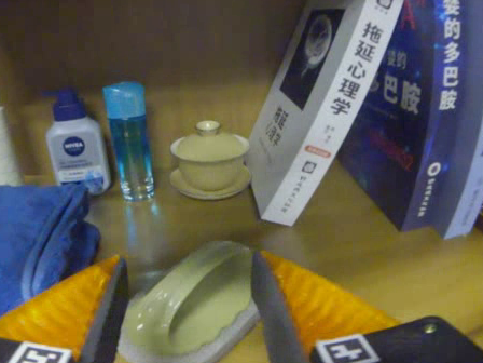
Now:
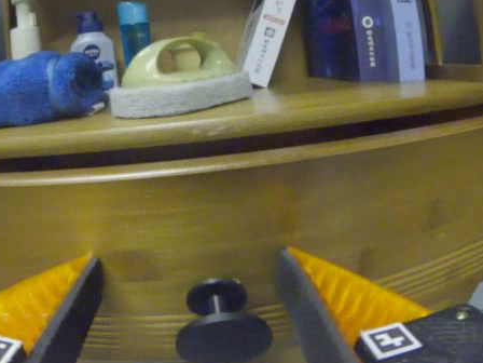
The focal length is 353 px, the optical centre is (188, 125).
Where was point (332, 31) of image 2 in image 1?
[383, 147]
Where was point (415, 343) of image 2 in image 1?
on the gripper
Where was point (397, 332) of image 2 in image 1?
on the gripper
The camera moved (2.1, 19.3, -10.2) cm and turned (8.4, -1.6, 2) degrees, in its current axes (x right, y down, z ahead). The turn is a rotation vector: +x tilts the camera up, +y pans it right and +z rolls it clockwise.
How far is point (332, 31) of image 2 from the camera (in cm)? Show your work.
Same point in image 1: (383, 147)
Lens distortion: too large to triangulate
Depth by eye: about 39.4 cm
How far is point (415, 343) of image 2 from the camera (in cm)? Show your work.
Same point in image 1: it moves with the camera, so can't triangulate
Depth by eye: about 5.7 cm
